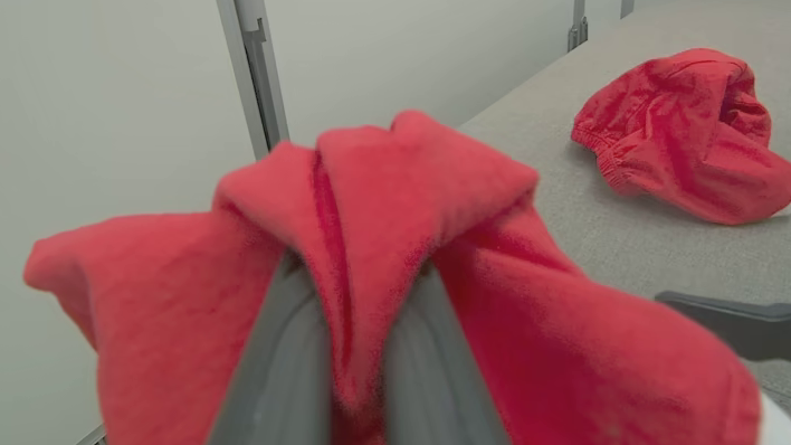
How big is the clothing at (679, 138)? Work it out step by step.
Physical size ≈ 15.5 cm
Endpoints: (641, 65), (723, 222)
Size in the image = √((723 - 641)² + (222 - 65)²) = 177 px
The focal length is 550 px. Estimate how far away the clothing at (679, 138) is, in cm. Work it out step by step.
Distance from the camera = focal length · physical size / size in the image = 550 · 15.5 / 177 = 48.2 cm
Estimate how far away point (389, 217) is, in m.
0.081
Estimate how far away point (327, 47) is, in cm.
87.1
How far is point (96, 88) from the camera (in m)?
0.611
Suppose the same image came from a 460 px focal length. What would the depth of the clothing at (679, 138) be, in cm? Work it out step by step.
Distance from the camera = focal length · physical size / size in the image = 460 · 15.5 / 177 = 40.3 cm
